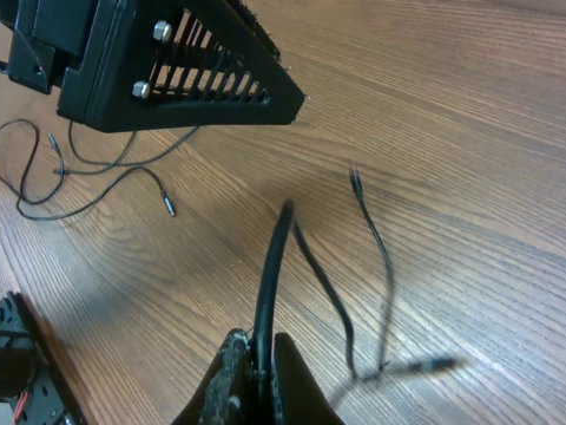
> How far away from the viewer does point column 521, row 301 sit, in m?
It's about 0.362 metres away.
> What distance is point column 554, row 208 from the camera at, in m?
0.381 metres, roughly.
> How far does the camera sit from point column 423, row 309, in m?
0.389 metres from the camera.
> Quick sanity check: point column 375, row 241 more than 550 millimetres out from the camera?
No
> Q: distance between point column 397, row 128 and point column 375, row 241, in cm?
They're about 14.8 centimetres apart.
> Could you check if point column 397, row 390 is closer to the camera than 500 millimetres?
Yes
